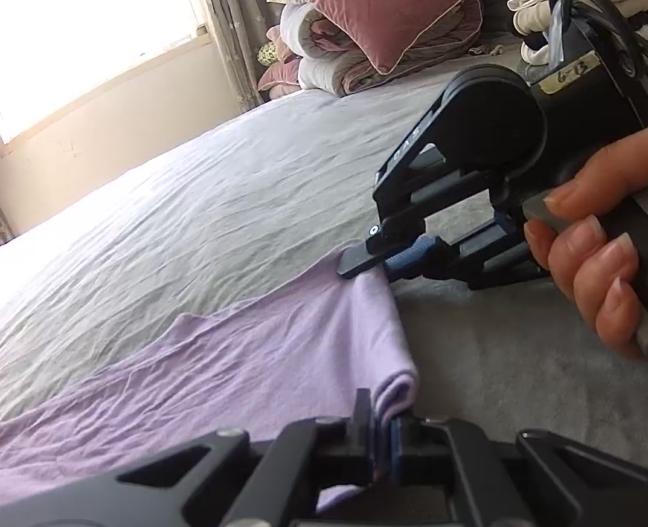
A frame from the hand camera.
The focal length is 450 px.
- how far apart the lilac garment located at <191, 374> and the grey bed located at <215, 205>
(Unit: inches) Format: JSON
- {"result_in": 14.8}
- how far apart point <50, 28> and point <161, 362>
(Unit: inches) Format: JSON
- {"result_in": 111.9}
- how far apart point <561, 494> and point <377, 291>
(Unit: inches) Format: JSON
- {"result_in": 5.9}
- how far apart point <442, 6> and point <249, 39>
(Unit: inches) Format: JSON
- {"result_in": 67.7}
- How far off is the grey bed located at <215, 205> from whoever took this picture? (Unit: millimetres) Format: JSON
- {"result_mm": 574}
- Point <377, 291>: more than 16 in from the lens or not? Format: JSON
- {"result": false}
